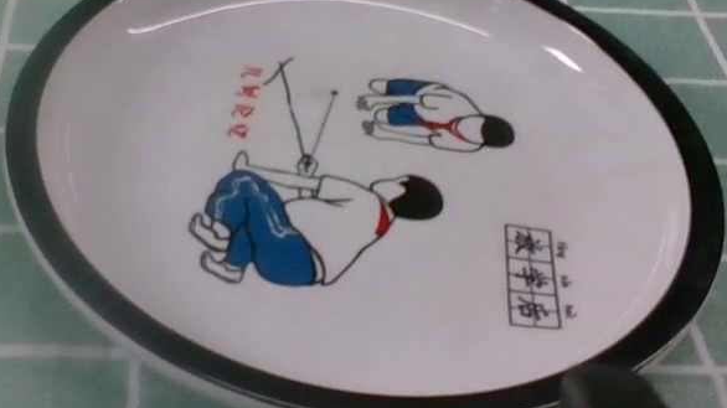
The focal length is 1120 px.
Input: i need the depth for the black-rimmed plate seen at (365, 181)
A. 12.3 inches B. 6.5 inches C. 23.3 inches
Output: A. 12.3 inches
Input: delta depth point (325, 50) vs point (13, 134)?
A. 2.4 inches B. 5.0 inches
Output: A. 2.4 inches
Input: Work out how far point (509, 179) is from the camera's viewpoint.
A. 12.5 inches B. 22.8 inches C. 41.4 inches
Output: A. 12.5 inches
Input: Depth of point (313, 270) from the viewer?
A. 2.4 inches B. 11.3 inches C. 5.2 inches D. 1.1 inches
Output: B. 11.3 inches
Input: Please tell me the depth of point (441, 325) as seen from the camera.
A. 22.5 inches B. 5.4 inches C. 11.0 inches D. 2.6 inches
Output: C. 11.0 inches
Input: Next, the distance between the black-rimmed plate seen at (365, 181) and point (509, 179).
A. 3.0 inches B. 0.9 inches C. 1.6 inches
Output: C. 1.6 inches
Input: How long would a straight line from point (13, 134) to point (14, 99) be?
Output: 0.6 inches
